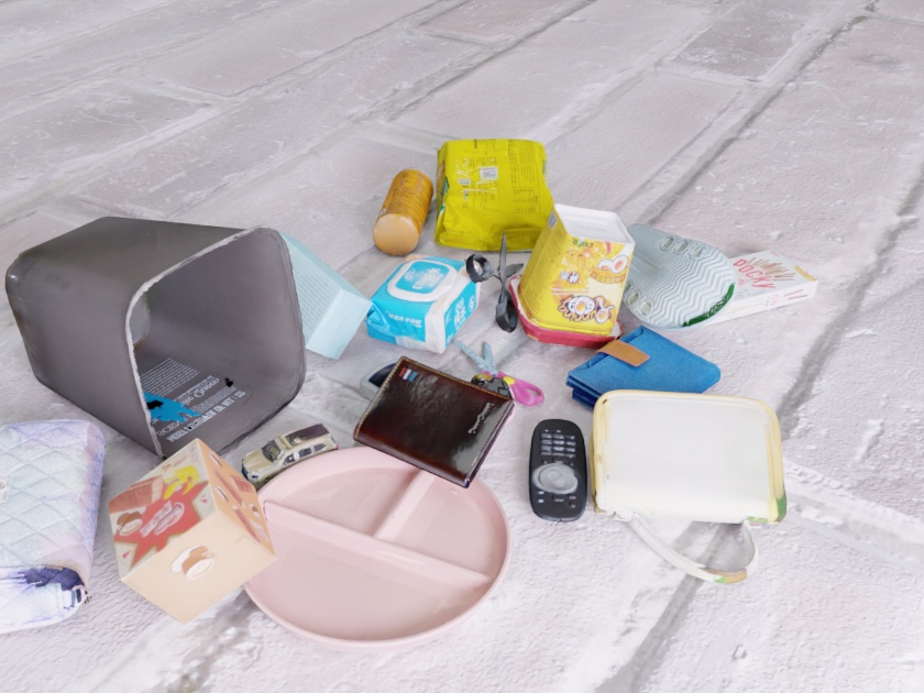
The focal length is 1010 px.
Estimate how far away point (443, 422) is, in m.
0.902
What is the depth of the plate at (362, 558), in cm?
84.2
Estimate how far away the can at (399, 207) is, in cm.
129.3
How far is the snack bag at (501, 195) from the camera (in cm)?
132.8
